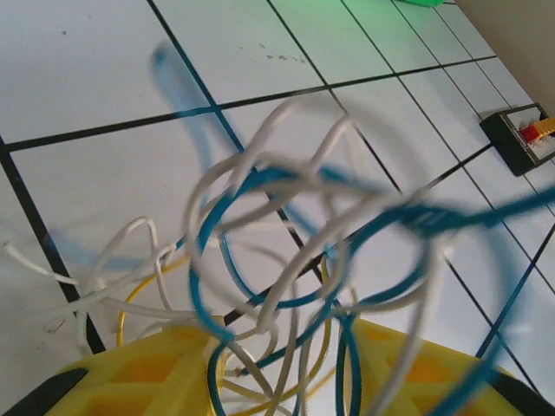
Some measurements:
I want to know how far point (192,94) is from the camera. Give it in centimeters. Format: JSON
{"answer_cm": 19}
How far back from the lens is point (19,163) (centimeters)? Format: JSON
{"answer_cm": 13}
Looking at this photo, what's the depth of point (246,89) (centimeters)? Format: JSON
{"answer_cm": 21}
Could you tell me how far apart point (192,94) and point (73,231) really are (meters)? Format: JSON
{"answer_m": 0.10}
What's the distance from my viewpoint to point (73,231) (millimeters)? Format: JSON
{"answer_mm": 129}
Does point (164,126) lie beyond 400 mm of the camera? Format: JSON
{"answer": false}
